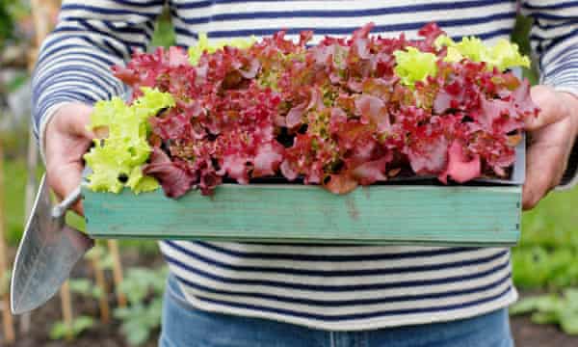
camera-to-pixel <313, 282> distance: 1.42 metres
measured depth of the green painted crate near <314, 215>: 1.20 metres
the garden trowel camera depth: 1.29 metres
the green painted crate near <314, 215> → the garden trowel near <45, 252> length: 0.33 metres
